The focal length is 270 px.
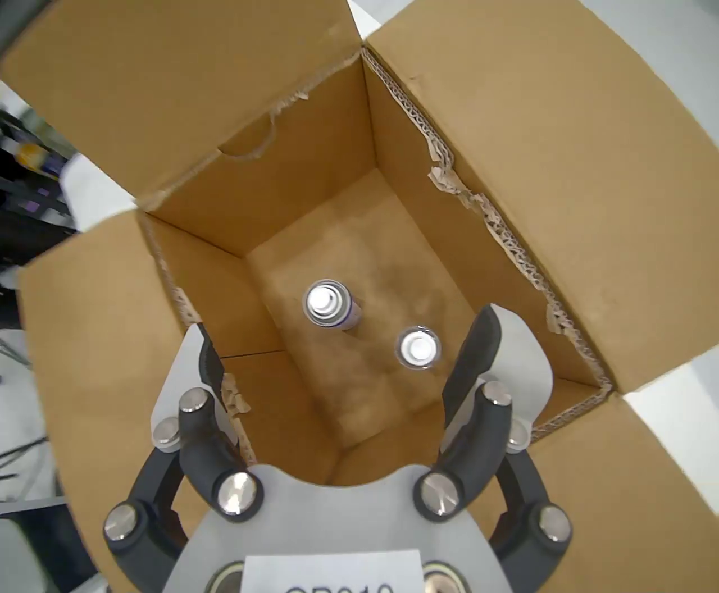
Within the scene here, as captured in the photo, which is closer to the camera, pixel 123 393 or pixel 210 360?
pixel 210 360

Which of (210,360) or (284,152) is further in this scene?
(284,152)

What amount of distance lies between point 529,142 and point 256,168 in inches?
9.08

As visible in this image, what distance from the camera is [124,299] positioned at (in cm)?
20.9

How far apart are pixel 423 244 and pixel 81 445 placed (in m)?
0.368

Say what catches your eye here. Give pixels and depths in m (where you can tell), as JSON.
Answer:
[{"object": "purple label", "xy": [330, 305], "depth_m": 0.240}, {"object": "clear cap", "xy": [417, 348]}]

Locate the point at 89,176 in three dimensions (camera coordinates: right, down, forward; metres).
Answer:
(-0.449, -0.207, 0.446)

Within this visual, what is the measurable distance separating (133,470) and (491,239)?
299 mm

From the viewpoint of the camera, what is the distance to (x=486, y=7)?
0.181m

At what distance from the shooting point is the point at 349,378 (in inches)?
13.13

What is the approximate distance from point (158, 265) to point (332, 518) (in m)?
0.231

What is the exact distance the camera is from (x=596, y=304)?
0.159 meters

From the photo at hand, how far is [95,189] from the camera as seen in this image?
0.440m

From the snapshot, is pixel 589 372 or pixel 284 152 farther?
pixel 284 152

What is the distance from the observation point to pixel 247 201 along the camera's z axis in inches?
11.57

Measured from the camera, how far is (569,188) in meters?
0.166

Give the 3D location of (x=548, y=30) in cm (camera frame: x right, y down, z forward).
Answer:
(14.1, -18.7, 16.9)

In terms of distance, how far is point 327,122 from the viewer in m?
0.258
